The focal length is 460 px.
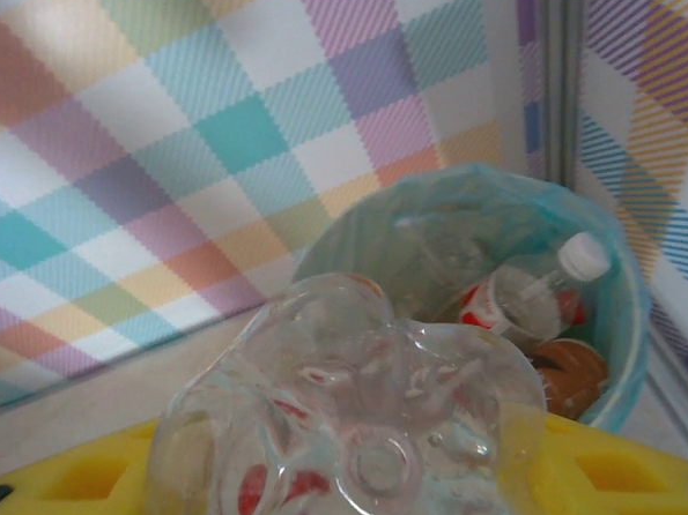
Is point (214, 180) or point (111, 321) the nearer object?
point (214, 180)

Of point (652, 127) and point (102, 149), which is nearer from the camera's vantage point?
point (652, 127)

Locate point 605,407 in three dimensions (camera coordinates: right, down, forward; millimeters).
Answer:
(148, 85, 255)

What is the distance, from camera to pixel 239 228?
26.38 inches

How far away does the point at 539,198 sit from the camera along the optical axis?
34.1 centimetres

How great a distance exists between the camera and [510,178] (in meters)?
0.36

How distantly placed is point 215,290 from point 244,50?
1.341 feet

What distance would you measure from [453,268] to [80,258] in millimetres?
536

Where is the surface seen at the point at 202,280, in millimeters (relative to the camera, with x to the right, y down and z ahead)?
(-229, 37, 737)

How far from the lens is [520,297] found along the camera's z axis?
1.158 feet

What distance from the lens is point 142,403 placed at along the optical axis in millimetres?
756

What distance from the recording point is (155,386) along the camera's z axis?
0.77 m

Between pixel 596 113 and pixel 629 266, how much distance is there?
0.33 meters

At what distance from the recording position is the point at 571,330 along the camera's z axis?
368 millimetres

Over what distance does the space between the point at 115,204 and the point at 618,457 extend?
63.9 cm

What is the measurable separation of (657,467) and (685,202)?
48.7cm

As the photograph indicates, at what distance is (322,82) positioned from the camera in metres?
0.53

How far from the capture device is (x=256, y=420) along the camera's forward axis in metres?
0.07

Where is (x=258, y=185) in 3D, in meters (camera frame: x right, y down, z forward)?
(-0.116, -0.098, 0.618)

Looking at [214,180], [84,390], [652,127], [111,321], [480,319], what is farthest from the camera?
[84,390]

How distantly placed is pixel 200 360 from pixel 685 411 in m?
0.68

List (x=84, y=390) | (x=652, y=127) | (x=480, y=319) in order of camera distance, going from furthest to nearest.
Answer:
(x=84, y=390) > (x=652, y=127) > (x=480, y=319)
